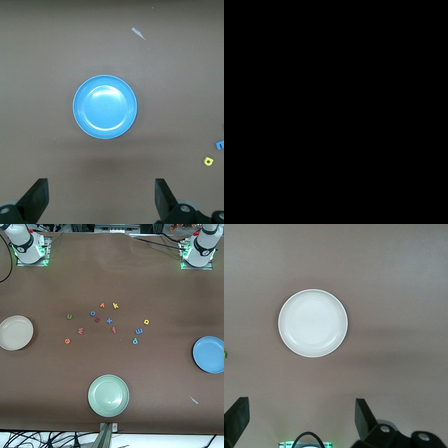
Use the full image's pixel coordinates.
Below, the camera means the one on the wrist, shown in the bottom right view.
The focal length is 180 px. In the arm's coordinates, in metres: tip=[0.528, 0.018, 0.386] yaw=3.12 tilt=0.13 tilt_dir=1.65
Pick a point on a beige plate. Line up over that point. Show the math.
Beige plate: at (312, 323)
Where the gripper would land: (309, 325)
Offset right in the image ≈ 0.010 m
Offset up in the image ≈ 0.007 m
Image right, in the arm's axes = (cos(yaw), sin(yaw)) = (cos(3.12), sin(3.12)) = (-1.000, 0.022)
Image up, in the arm's axes = (-sin(yaw), cos(yaw)) = (-0.022, -1.000)
Move = offset right · image right + offset up · image up = 0.010 · (-1.000, 0.022) + 0.007 · (-0.022, -1.000) = (-0.010, -0.007) m
Target = tip + move = (0.528, 0.018) + (-0.010, -0.007) = (0.518, 0.011) m
Distance to move = √((-0.010)² + (-0.007)²) = 0.012 m
Lined up already (within 0.02 m)? 0.012 < 0.02, so yes
